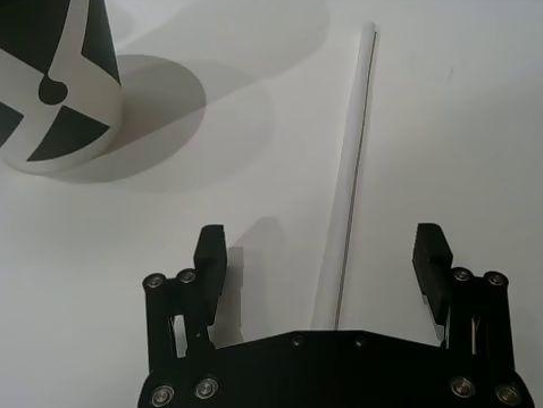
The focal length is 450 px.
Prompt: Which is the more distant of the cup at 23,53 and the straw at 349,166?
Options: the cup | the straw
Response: the straw

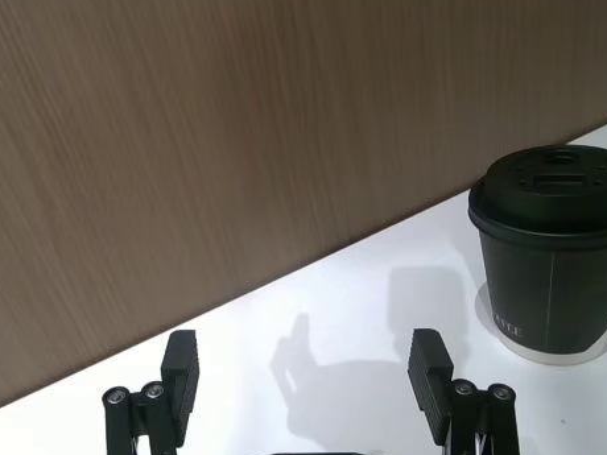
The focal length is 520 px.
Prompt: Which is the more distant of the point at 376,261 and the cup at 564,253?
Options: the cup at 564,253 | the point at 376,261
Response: the point at 376,261

